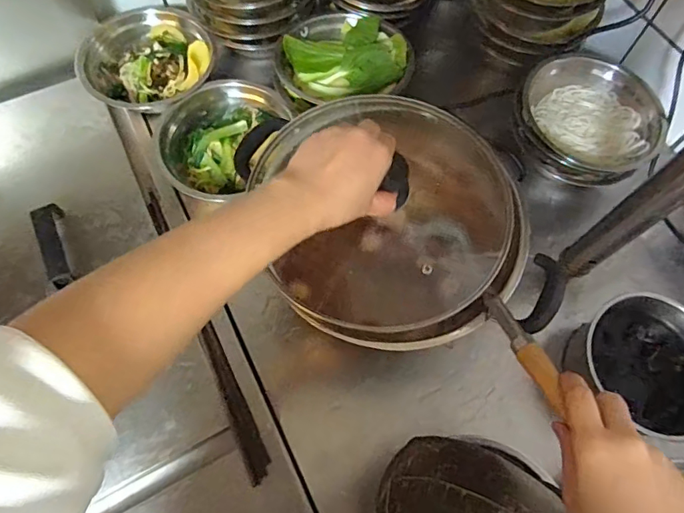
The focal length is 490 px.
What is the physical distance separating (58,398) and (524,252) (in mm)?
415

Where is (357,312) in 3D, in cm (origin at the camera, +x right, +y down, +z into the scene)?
(1.7, 5.8, 52.9)

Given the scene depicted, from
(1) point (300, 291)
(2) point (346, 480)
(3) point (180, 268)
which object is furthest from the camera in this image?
(2) point (346, 480)

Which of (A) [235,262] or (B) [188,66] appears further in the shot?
(B) [188,66]

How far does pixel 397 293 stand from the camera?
52.9 centimetres

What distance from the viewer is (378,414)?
1.930 feet

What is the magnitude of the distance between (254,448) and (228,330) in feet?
0.45

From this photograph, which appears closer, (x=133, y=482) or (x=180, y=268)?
(x=180, y=268)

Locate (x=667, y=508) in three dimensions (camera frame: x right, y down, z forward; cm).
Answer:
(19.2, 14.7, 29.9)

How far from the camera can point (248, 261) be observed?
31.7cm

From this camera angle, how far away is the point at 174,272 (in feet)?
0.92

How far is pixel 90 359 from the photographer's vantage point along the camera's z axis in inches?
9.91

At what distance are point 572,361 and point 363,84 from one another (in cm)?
45.5

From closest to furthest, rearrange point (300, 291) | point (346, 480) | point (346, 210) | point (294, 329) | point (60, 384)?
point (60, 384), point (346, 210), point (300, 291), point (346, 480), point (294, 329)

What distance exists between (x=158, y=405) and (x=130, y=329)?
0.36m

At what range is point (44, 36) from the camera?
0.82m

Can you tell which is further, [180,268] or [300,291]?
[300,291]

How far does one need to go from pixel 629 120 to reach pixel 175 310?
677mm

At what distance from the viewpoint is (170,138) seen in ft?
2.21

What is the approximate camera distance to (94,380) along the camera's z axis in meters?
0.26

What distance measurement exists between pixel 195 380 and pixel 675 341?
555 millimetres

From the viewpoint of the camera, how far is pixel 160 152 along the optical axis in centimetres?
67.4

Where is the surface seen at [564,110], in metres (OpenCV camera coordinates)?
(0.322, -0.211, 0.689)
